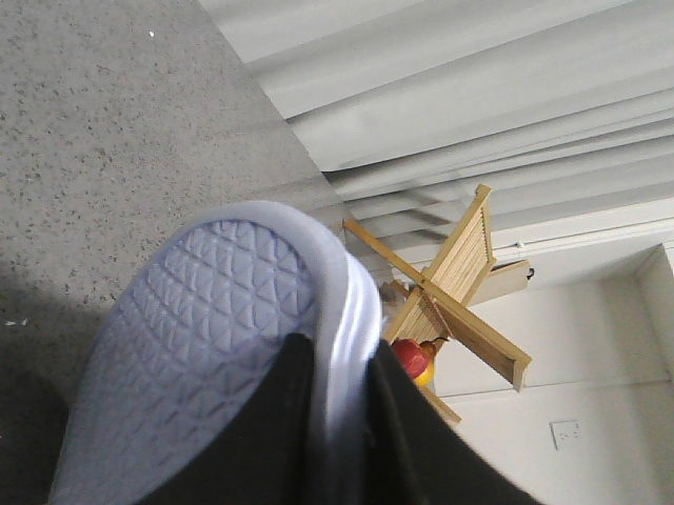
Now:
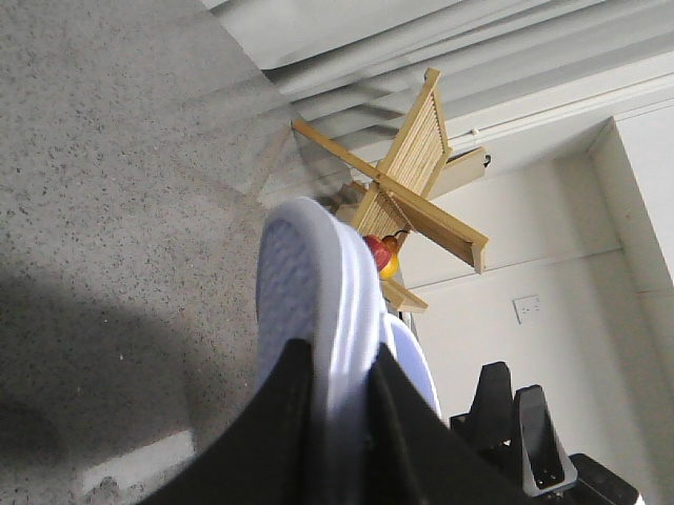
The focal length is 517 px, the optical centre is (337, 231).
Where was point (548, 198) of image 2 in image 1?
[592, 318]
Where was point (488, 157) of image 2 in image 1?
[531, 270]
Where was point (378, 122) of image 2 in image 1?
[425, 227]
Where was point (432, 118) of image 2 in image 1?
[479, 229]
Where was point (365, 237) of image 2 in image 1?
[404, 340]
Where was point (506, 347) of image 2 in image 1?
[540, 474]
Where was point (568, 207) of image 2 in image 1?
[613, 330]
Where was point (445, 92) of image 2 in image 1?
[495, 205]
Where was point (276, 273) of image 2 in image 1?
moved
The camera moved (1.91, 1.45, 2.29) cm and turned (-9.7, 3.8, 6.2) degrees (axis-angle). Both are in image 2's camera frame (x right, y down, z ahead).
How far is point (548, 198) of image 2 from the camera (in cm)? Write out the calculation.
In image 1: (592, 318)
Lens distortion: small
Without the rotation = (592, 318) rotated by (9.7, -3.8, -6.2) degrees = (551, 204)
Disparity in y = 204 - 198 = 6 px, too small to triangulate
Estimated depth ≈ 175.5 cm
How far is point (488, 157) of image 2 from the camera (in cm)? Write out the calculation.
In image 1: (531, 270)
Lens distortion: small
Without the rotation = (531, 270) rotated by (9.7, -3.8, -6.2) degrees = (492, 163)
Disparity in y = 163 - 157 = 6 px, too small to triangulate
Estimated depth ≈ 155.0 cm
